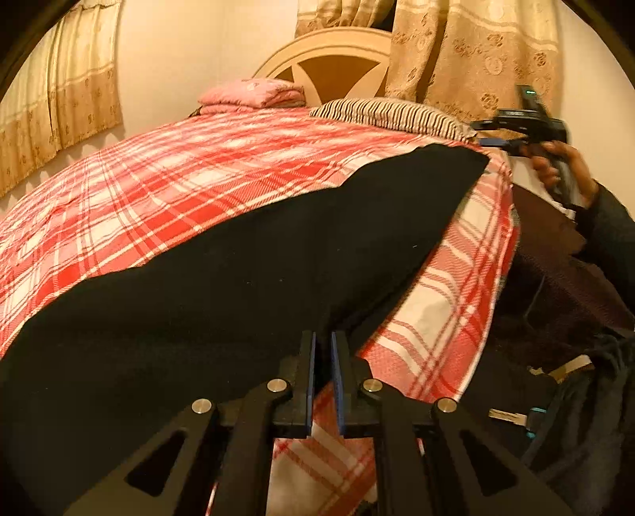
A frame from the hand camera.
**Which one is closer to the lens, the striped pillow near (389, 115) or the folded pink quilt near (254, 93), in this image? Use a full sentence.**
Looking at the striped pillow near (389, 115) and the folded pink quilt near (254, 93), what sits nearer the lens is the striped pillow.

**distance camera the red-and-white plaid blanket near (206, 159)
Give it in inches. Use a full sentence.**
The camera sees the red-and-white plaid blanket near (206, 159) at a depth of 14.5in.

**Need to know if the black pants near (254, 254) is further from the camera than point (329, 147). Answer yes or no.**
No.

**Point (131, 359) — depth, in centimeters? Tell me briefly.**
The estimated depth of point (131, 359) from the camera is 9.4cm.

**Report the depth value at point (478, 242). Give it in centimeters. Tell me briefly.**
In this image, the depth of point (478, 242) is roughly 22.0cm.

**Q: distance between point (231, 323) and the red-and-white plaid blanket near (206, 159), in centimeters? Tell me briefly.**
Straight-line distance, point (231, 323) to the red-and-white plaid blanket near (206, 159): 36.6cm.

